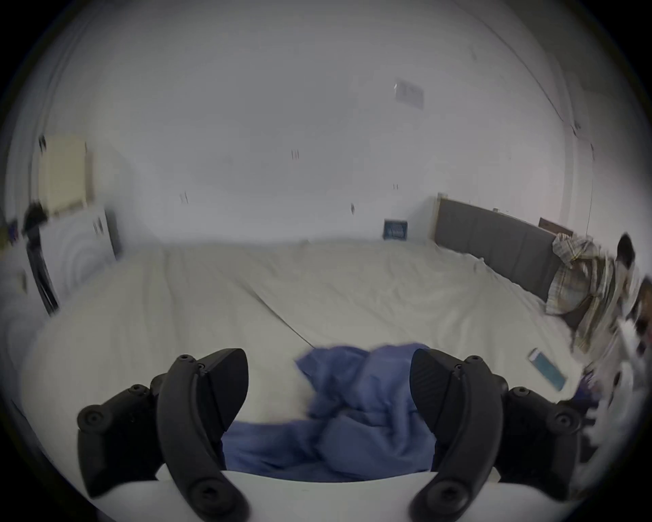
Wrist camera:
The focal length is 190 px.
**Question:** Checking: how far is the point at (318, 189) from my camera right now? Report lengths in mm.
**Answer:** About 1017 mm.

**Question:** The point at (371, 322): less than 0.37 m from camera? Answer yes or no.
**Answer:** No.

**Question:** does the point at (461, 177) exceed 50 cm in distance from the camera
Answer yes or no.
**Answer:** Yes.

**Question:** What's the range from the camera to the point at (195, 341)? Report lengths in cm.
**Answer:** About 34.5 cm.

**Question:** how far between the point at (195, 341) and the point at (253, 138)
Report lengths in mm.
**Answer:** About 959 mm.

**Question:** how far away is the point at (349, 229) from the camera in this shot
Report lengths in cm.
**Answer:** About 114.7 cm.

